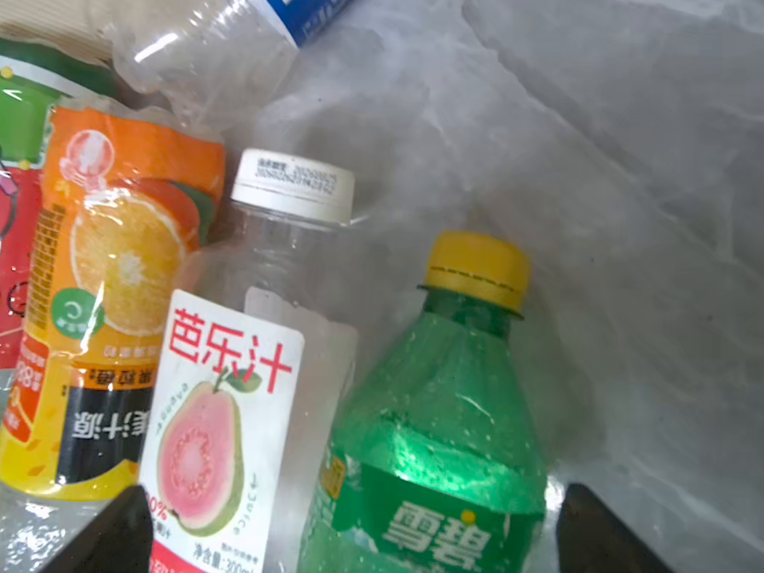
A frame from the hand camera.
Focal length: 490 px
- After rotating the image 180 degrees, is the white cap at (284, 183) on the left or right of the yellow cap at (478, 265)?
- Right.
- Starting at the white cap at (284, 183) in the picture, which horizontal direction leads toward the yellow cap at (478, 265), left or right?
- Right.
